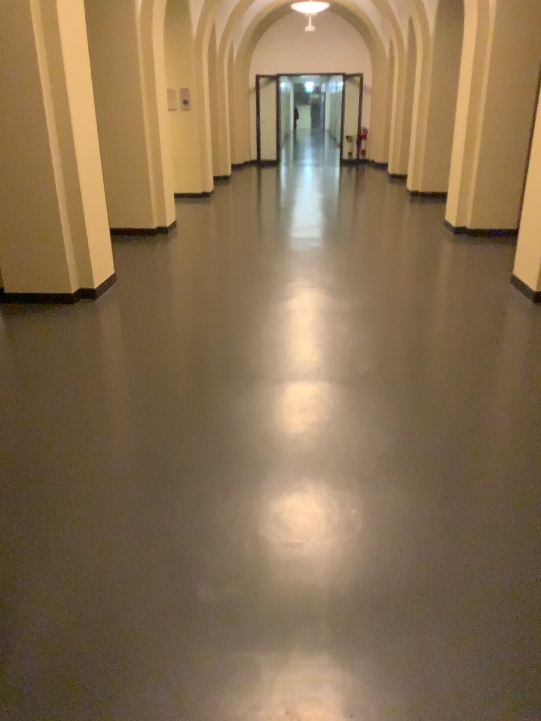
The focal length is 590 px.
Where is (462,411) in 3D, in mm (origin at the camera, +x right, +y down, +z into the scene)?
(965, 293, 2975)

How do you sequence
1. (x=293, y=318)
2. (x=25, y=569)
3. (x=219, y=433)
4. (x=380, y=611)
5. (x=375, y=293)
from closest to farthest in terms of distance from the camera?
(x=380, y=611) → (x=25, y=569) → (x=219, y=433) → (x=293, y=318) → (x=375, y=293)

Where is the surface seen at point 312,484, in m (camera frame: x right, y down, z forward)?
(0.18, 0.54, 2.42)

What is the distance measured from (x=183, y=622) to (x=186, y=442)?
41.2 inches

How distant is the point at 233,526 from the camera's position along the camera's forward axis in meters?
2.18

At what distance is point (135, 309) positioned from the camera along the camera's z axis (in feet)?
14.9

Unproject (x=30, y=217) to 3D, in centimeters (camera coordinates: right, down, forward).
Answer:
(-180, -103, 449)

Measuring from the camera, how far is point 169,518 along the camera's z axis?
2.22 meters

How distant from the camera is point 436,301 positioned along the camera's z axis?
15.1ft

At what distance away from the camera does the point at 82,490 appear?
2.38m

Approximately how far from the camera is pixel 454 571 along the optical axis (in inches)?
76.9

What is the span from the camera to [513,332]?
13.1 ft

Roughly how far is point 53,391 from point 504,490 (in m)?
2.31

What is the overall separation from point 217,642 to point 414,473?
113cm

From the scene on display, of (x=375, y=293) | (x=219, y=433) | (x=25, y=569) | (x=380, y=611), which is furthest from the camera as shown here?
(x=375, y=293)

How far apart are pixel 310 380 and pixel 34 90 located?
9.47ft

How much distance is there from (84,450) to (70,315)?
205 cm

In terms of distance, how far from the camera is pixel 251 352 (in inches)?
147

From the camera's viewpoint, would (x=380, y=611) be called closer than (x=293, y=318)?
Yes

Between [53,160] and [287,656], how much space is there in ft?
12.8

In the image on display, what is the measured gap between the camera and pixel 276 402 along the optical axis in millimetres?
3088

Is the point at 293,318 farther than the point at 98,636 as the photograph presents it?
Yes

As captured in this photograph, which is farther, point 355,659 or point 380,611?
point 380,611
